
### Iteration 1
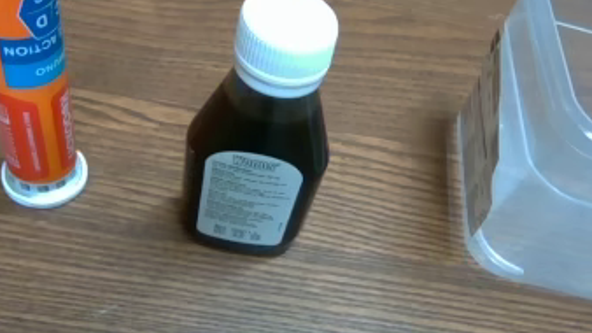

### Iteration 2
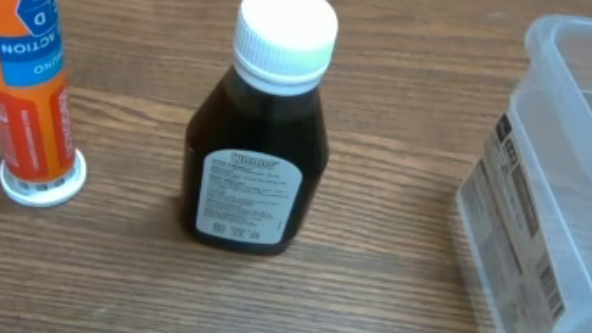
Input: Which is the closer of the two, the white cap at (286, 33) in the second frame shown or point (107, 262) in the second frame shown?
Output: The white cap at (286, 33) in the second frame shown
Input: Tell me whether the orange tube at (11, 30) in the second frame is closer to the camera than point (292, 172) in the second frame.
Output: Yes
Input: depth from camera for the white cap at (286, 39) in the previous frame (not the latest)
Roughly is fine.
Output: About 16 cm
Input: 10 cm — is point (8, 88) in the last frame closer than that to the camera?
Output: No
